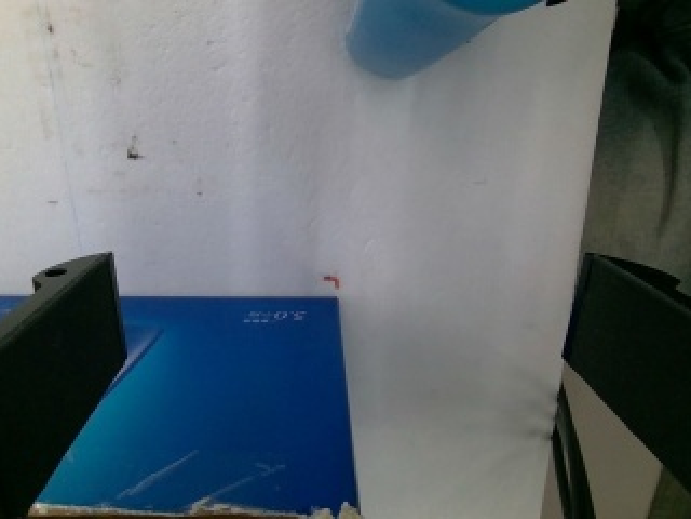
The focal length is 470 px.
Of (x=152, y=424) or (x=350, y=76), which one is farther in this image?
(x=350, y=76)

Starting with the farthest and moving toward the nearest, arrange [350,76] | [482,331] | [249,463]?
1. [482,331]
2. [350,76]
3. [249,463]

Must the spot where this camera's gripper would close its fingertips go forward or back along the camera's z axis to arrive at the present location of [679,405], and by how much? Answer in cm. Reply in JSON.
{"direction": "back", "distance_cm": 3.6}

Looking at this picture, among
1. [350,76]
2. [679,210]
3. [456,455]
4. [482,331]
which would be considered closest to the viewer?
[350,76]

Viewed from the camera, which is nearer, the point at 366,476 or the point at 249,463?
the point at 249,463

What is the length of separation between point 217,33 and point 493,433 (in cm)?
29.5

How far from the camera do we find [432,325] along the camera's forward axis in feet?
0.959

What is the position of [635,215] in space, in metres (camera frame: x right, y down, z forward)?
(0.209, -0.032, 0.358)

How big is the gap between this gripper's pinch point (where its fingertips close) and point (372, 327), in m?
0.180

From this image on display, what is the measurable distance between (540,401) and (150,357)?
9.55 inches

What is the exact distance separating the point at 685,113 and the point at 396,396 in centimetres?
28.3

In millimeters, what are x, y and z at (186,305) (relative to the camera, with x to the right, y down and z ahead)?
(-92, 27, 263)

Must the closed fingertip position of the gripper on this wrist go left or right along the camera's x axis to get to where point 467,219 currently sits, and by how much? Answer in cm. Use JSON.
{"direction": "right", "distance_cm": 7.0}

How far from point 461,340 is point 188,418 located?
0.598 ft

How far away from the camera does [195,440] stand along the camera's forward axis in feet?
0.506

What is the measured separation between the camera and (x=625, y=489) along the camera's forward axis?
44.68 inches

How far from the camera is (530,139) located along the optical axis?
0.868 ft

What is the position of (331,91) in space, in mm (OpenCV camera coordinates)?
(-8, -90, 251)

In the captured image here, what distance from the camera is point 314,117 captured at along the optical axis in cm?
25.4

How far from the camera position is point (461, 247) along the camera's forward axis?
27.9cm

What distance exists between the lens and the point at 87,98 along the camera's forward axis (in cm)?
24.3

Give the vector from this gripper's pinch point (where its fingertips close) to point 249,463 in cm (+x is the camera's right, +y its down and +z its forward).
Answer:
(-3.0, 5.7, 3.2)

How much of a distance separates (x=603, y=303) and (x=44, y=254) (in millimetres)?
286

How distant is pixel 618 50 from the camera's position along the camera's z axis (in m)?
0.392

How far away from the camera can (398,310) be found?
0.288 meters

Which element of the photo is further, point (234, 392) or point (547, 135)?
point (547, 135)

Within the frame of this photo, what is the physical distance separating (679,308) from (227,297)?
0.775 feet
